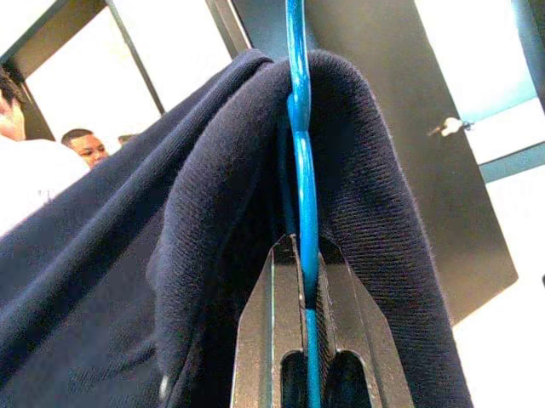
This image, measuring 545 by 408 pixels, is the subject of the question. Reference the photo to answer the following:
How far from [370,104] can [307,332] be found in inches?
2.69

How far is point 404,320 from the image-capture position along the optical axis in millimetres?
101

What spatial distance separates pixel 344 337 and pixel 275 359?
1.5cm

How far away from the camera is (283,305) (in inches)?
2.88

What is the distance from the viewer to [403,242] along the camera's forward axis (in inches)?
4.03

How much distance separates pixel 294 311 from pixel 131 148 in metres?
0.11

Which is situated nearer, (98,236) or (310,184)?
(310,184)

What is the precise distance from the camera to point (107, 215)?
0.12m

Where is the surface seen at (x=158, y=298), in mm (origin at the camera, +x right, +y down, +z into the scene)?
(-32, 28, 96)

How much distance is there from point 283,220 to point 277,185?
0.01 m

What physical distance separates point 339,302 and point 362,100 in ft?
0.20

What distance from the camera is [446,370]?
99 mm

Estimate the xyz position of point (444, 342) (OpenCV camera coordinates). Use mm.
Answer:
(50, 42, 99)

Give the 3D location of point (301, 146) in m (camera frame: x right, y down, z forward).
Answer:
(0.007, -0.014, 0.087)

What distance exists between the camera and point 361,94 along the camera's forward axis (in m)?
0.10

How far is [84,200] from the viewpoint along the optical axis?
0.13 meters

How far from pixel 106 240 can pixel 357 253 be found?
8.4 cm

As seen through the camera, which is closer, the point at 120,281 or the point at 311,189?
the point at 311,189

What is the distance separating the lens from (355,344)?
6.8cm

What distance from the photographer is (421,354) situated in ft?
0.33

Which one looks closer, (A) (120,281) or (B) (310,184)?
(B) (310,184)
